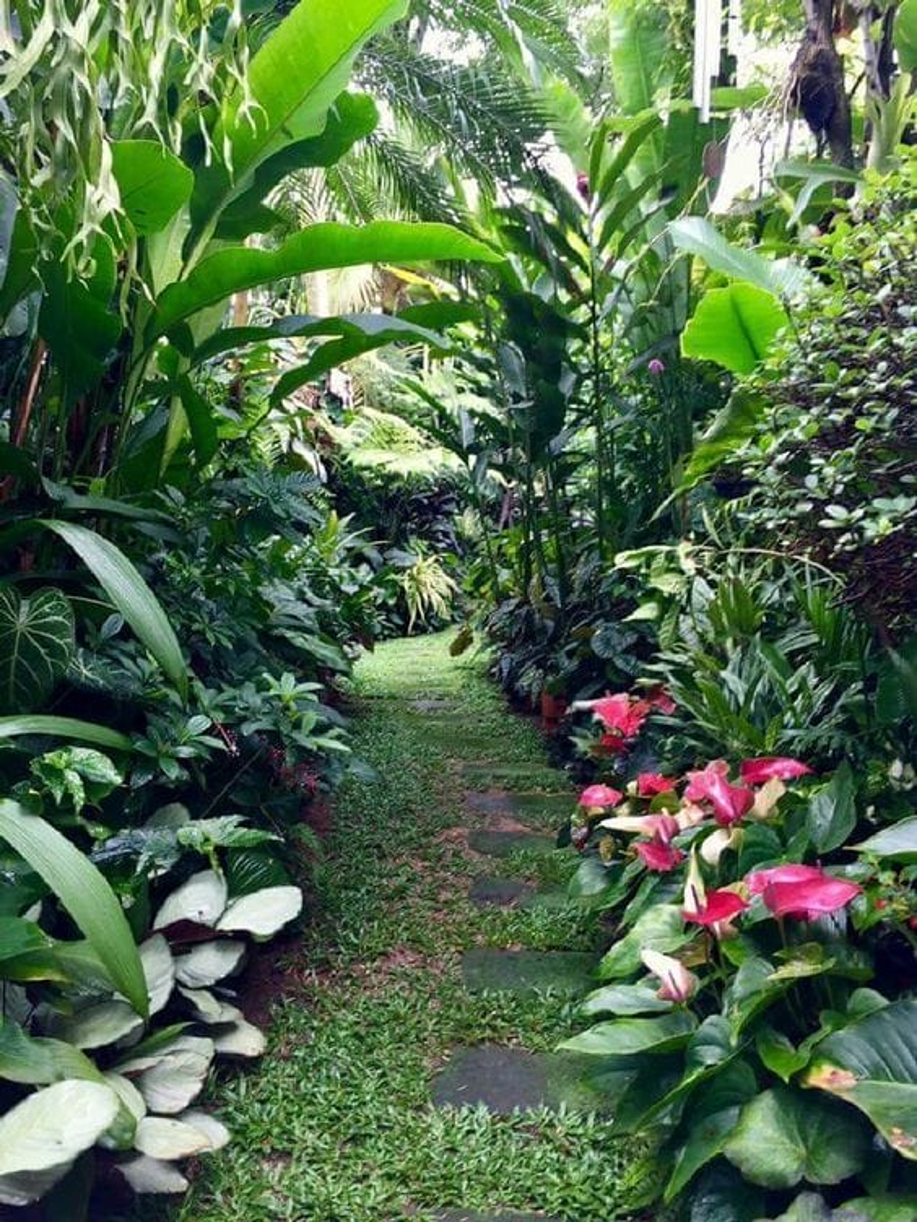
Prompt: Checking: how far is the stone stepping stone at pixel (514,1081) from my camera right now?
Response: Around 236.1 centimetres.

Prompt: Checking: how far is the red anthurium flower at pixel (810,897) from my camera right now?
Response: Around 199.4 centimetres.

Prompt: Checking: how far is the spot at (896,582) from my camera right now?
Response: Around 227.2 centimetres.

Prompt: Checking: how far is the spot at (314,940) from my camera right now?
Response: Around 285.9 centimetres.

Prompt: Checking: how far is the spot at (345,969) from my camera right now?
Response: Around 275.3 centimetres.

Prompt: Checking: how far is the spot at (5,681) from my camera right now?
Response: Around 241.0 centimetres.

